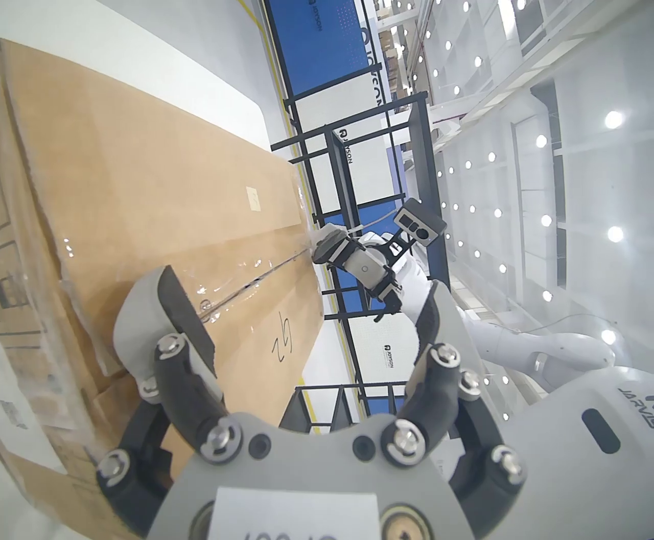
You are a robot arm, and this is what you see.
<question>Which of the two, point 285,463 or point 393,190, is further from the camera?</question>
<answer>point 393,190</answer>
<question>please estimate depth for point 343,25</question>
<answer>2.36 metres</answer>
<question>I want to know how far point 531,159 is from the camera.</question>
<answer>4.36 metres</answer>
